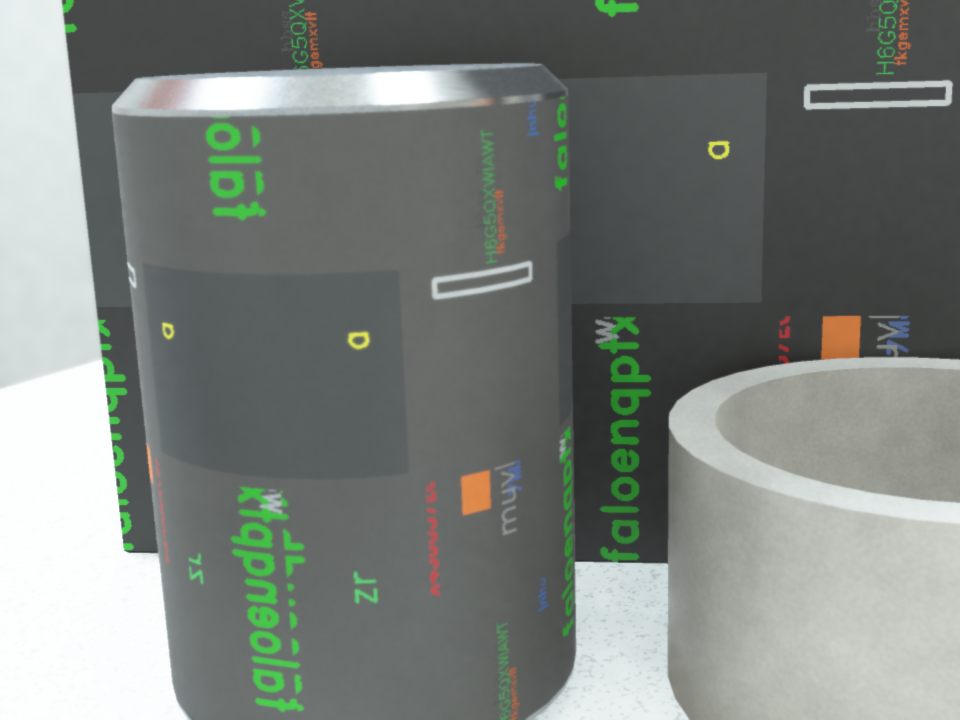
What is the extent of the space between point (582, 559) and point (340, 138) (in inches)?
5.40

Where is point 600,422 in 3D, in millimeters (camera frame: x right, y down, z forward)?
(26, 14, 267)

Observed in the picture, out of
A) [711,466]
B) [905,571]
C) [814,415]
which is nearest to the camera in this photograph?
[905,571]

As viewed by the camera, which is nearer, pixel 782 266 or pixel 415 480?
pixel 415 480

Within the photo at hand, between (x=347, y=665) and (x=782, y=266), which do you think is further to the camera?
(x=782, y=266)

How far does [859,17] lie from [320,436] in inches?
5.45

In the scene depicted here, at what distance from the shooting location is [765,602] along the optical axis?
18.7 cm

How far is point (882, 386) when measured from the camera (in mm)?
248

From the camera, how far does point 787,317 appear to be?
0.26m

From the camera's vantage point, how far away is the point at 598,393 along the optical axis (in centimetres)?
26.5

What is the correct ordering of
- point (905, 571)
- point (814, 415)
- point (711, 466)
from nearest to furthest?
point (905, 571), point (711, 466), point (814, 415)

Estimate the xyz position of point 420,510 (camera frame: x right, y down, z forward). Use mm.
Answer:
(-9, 23, 184)

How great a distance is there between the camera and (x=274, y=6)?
0.830ft

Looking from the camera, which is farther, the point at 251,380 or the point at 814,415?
the point at 814,415

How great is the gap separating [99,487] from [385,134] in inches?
7.86

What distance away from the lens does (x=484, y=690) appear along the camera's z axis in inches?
7.72

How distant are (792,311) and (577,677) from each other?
3.47 inches

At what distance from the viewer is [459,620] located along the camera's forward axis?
19.1cm

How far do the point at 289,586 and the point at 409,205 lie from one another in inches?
2.39

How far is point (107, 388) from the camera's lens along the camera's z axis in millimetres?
279

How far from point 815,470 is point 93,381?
0.935 feet

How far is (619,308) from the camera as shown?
0.852 feet

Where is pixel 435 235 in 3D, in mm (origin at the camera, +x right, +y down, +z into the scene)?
(-6, -18, 175)
